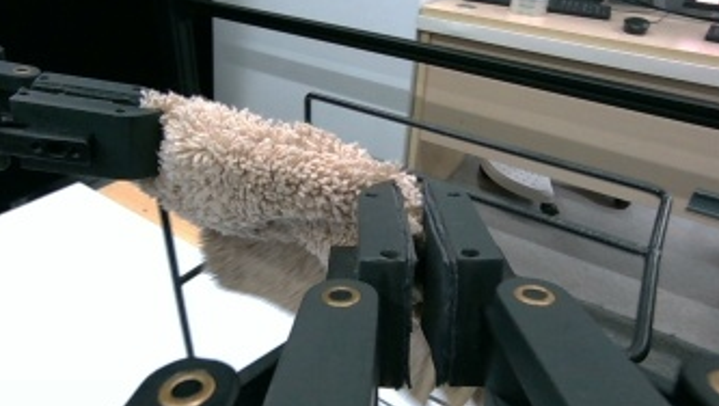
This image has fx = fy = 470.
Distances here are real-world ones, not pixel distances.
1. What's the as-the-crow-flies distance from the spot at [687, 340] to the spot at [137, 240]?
1.4 m
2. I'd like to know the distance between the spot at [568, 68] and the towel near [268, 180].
1.2 m
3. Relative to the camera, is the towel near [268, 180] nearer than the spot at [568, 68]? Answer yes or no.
yes
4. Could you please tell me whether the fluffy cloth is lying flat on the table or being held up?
The fluffy cloth is being held up above the table.
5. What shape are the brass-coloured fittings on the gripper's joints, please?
Round, like rings
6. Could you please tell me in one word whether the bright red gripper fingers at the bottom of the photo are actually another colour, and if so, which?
Black
